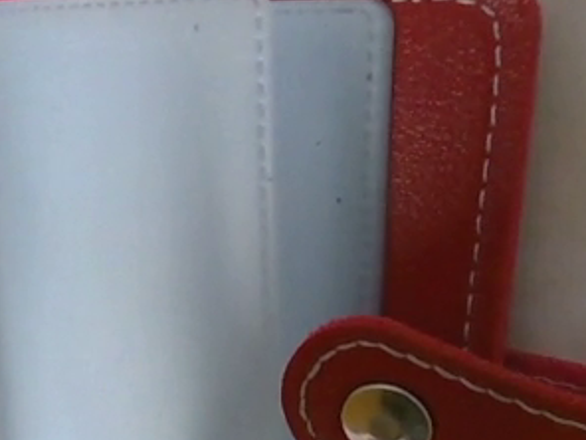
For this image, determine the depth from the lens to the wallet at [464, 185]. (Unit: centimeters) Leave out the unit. 8.5
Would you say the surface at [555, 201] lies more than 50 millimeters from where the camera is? Yes
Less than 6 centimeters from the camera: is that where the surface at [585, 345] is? No
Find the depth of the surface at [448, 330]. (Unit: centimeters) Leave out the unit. 8.8
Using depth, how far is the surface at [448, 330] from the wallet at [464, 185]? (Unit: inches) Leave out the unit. 0.6
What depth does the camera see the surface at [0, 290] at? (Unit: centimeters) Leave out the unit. 11.3
